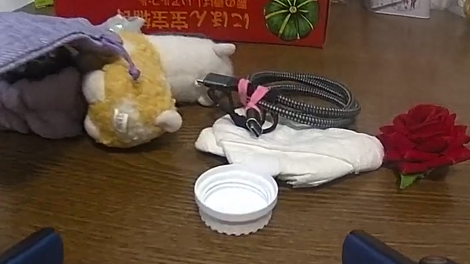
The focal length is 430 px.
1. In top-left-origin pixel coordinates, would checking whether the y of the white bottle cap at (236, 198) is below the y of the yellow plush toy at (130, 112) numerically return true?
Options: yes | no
no
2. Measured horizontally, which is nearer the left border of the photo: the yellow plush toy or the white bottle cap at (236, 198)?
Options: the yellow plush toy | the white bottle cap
the yellow plush toy
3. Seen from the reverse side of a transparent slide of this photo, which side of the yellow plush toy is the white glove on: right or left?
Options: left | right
left
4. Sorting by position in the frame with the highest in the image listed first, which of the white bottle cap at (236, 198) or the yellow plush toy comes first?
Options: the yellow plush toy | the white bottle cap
the yellow plush toy
